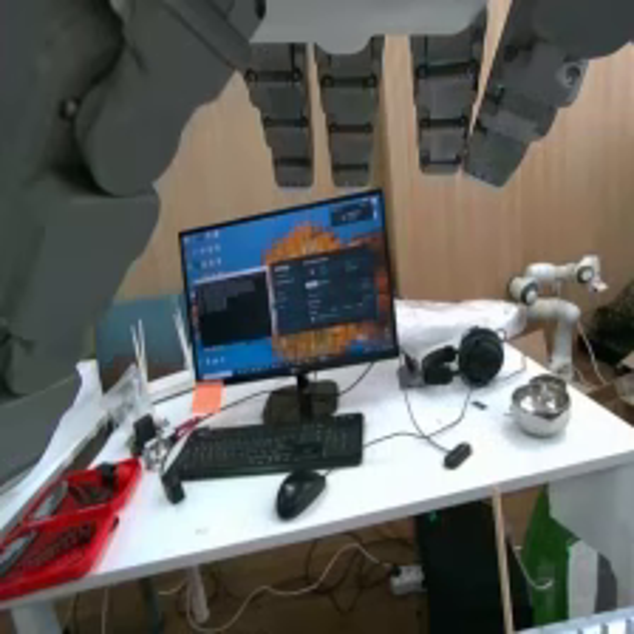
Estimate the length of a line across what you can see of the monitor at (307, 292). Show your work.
True size ≈ 53.6 cm
Edges: (187, 308), (389, 282)
Size in the image = sqrt((389 - 187)^2 + (308 - 282)^2) = 204 px
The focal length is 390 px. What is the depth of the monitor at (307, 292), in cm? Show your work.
Depth = focal length * true size / size in the image = 390 * 53.6 / 204 = 102.5 cm
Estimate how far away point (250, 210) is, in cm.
264.1
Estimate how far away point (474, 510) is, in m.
1.000
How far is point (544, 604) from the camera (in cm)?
110.6
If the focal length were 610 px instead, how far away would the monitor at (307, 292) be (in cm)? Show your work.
Depth = focal length * true size / size in the image = 610 * 53.6 / 204 = 160.3 cm
